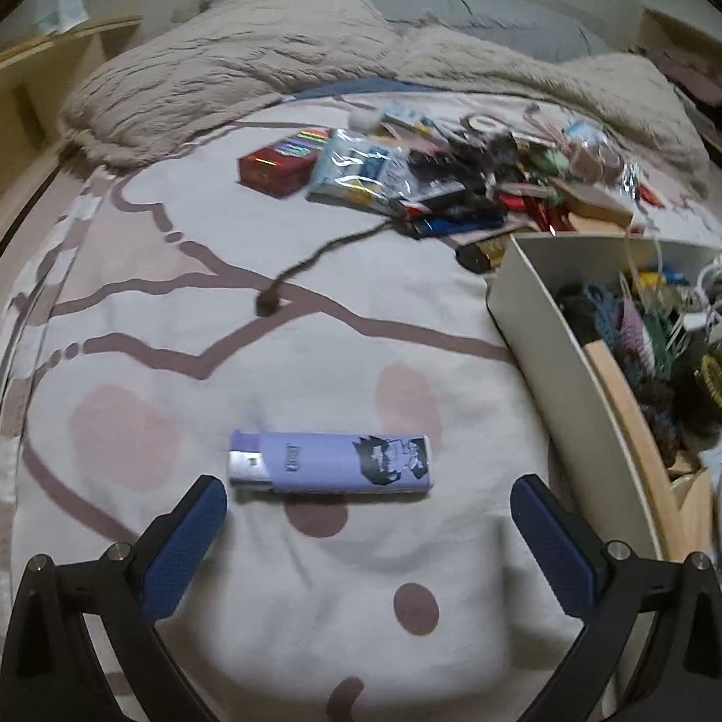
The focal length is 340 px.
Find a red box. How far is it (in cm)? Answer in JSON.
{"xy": [280, 161], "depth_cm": 21.8}
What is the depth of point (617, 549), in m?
0.061
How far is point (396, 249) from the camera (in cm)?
20.4
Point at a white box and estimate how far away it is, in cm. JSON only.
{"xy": [552, 356], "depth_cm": 13.1}
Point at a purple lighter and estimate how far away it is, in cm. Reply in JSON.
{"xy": [330, 462], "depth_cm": 11.8}
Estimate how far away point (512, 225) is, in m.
0.228
